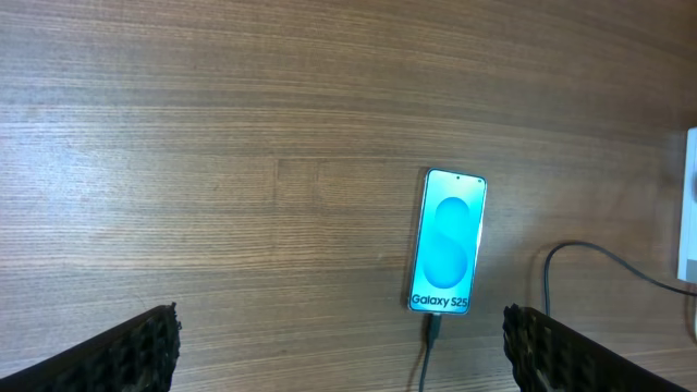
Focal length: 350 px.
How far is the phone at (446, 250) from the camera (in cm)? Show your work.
Physical size ≈ 14.5 cm
Opposite edges: (438, 313), (457, 174)
Size in pixels = √((457 − 438)² + (313 − 174)²) = 140 px
Depth = focal length × physical size / size in pixels = 350 × 14.5 / 140 = 36.2 cm
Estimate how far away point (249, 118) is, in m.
0.32
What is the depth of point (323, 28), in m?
0.33
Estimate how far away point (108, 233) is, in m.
0.29
